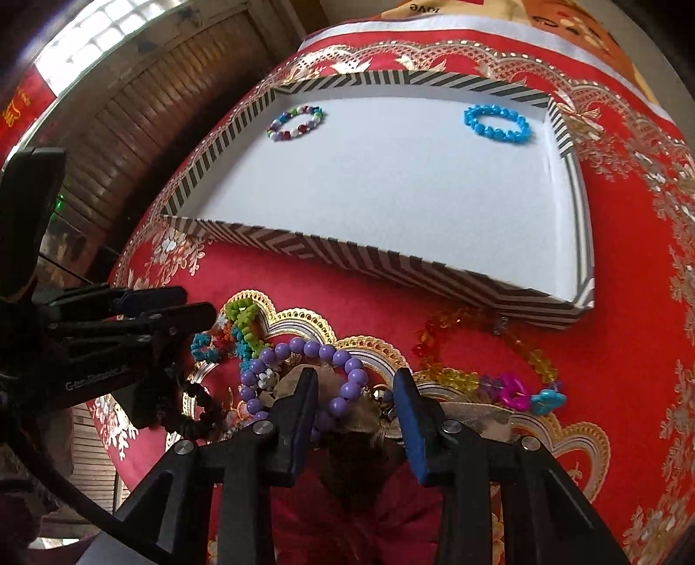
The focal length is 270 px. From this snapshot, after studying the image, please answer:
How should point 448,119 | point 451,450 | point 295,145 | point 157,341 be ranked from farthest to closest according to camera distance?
point 295,145
point 448,119
point 157,341
point 451,450

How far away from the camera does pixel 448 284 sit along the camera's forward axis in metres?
0.12

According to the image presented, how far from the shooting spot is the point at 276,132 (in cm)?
24.6

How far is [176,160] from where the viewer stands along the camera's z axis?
40.7cm

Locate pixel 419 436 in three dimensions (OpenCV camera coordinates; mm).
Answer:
(22, 40, 76)

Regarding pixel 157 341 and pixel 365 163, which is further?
pixel 365 163

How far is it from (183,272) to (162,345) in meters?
0.14

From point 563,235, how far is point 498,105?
0.16m

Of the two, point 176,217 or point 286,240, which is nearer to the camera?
point 286,240

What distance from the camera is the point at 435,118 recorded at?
0.19 metres

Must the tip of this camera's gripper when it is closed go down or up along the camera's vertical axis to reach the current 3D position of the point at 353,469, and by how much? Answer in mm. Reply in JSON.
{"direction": "down", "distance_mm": 33}

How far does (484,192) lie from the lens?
15.4 centimetres

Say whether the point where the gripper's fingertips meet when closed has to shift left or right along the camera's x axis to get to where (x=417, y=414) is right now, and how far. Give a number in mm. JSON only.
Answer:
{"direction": "right", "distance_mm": 22}

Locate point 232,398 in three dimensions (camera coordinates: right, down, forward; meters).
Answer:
(-0.077, 0.059, 0.156)

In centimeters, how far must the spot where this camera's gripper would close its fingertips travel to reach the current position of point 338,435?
2.8

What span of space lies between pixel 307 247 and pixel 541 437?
6.39 inches

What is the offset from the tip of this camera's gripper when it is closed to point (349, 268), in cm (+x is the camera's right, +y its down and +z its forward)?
(-0.2, -5.9, 2.4)

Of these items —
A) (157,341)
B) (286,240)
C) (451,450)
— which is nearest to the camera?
(451,450)

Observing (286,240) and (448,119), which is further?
(448,119)

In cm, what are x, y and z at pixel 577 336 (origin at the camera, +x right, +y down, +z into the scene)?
(12.8, 1.6, 10.9)

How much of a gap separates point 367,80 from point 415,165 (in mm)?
148

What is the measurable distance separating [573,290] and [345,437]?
0.437 ft

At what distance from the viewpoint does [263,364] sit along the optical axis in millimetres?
144

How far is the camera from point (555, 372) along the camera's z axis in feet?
0.34

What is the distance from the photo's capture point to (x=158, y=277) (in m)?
0.23

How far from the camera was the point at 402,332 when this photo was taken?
0.14 metres
